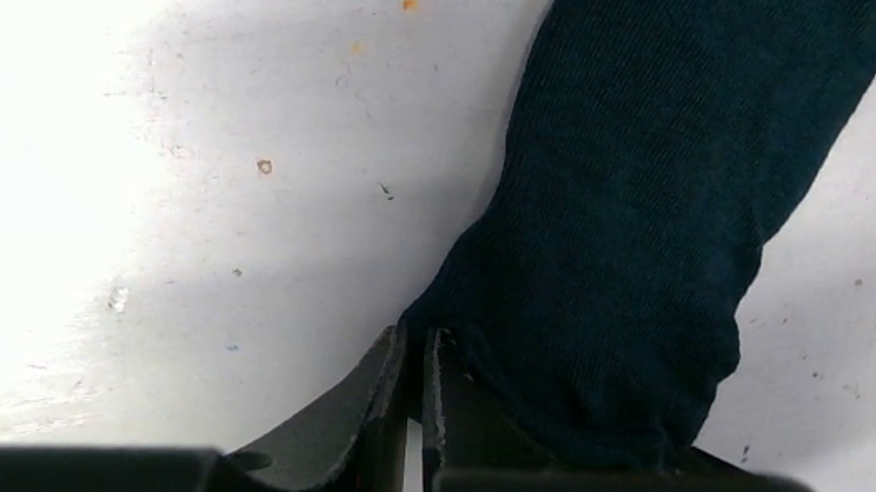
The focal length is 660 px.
Tell me how much farther the gripper must advance to line up with the sock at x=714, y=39.
5.2 cm.
L/R offset to the sock from the tips?
Right 6.6 cm.
